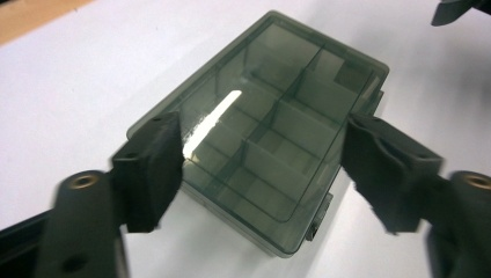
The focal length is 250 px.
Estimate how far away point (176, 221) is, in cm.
18.4
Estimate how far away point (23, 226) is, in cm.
6.4
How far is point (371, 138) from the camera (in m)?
0.089
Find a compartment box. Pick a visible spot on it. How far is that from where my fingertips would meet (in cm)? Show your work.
Where the fingertips would meet: pixel (268, 153), depth ≈ 11.2 cm
Compartment box: pixel (264, 103), depth ≈ 25.1 cm
Forward = object depth − fingertip depth = 25.1 − 11.2 = 13.9 cm
Right of the fingertips ≈ 1.0 cm
Down from the fingertips ≈ -4.1 cm
Distance = √(forward² + right² + down²) = √(13.9² + 1.0² + (-4.1)²) = 14.5 cm
